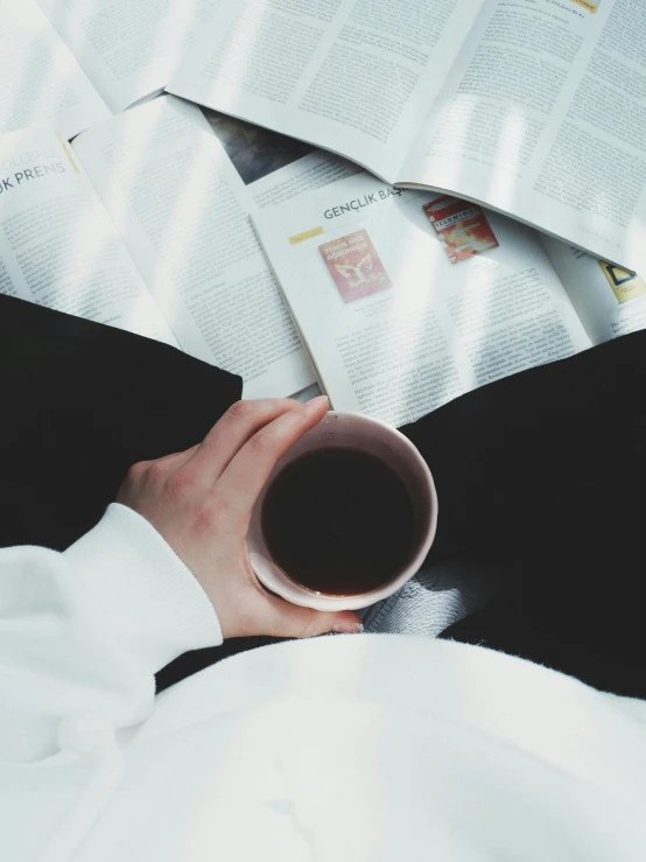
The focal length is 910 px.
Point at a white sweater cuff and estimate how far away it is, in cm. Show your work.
Location: (144, 588)
Edge pixels: (96, 526), (192, 649)
Size in pixels = √((192 − 96)² + (649 − 526)²) = 156 px
Physical size ≈ 6.7 cm
Distance = focal length × physical size / size in pixels = 910 × 6.7 / 156 = 39.1 cm
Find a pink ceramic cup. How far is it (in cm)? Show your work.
Location: (373, 446)
Edge pixels: (292, 602), (397, 432)
Size in pixels = √((397 − 292)² + (602 − 432)²) = 200 px
Physical size ≈ 8.7 cm
Distance = focal length × physical size / size in pixels = 910 × 8.7 / 200 = 39.6 cm
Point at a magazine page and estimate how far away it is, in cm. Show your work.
Location: (415, 294)
Edge pixels: (266, 250), (590, 345)
Size in pixels = √((590 − 266)² + (345 − 250)²) = 338 px
Physical size ≈ 19.1 cm
Distance = focal length × physical size / size in pixels = 910 × 19.1 / 338 = 51.4 cm
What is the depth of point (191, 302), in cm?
51.9
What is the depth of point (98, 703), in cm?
36.3
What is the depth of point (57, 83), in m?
0.542
